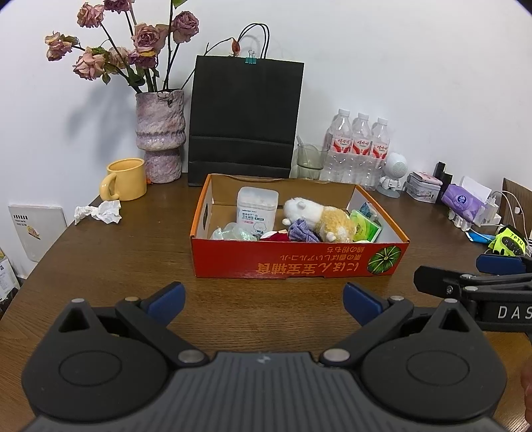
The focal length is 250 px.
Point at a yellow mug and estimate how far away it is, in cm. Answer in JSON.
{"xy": [124, 183], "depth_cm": 49.4}
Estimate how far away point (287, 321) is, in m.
0.30
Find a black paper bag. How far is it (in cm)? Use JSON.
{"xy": [244, 107], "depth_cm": 53.1}
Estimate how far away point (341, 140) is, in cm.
63.5
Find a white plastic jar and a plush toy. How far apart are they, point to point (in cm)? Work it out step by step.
White plastic jar: pixel (255, 204), depth ≈ 39.7 cm
Plush toy: pixel (331, 224), depth ≈ 38.4 cm
Gap across the image ≈ 12.4 cm
Depth gap = 39.7 - 38.4 = 1.3 cm
Distance = √(gap across the image² + depth gap²) = √(12.4² + 1.3²) = 12.5 cm
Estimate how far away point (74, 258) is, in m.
0.34
